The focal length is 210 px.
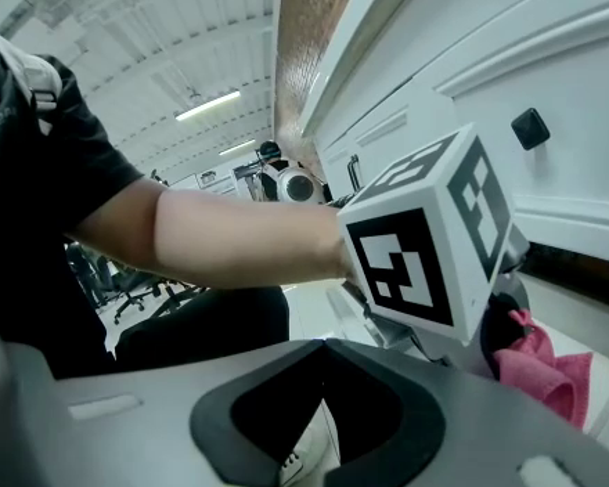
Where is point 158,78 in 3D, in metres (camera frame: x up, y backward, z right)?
(2.461, -2.343, -2.271)

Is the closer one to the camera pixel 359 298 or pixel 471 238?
pixel 471 238

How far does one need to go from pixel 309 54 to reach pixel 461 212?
7.113 feet

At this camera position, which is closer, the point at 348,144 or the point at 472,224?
the point at 472,224

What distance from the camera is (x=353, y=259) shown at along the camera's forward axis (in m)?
0.12

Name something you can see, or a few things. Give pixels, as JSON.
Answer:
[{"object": "cloth", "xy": [547, 379]}]

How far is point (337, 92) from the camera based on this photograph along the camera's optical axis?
1.414ft

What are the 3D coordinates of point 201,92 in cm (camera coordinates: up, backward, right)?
(279.8, -322.5, -198.2)

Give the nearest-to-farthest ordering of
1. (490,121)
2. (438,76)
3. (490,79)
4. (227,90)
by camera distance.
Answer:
(490,79)
(490,121)
(438,76)
(227,90)

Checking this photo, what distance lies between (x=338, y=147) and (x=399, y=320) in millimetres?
591

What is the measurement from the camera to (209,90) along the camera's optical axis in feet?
10.79

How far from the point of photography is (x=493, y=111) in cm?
13.7

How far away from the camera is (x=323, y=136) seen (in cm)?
67.3

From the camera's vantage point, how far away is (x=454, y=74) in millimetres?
153

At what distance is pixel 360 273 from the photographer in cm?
11.5

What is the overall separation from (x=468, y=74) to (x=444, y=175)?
20.5 cm

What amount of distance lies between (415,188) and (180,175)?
241.24 inches

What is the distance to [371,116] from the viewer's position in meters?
0.36
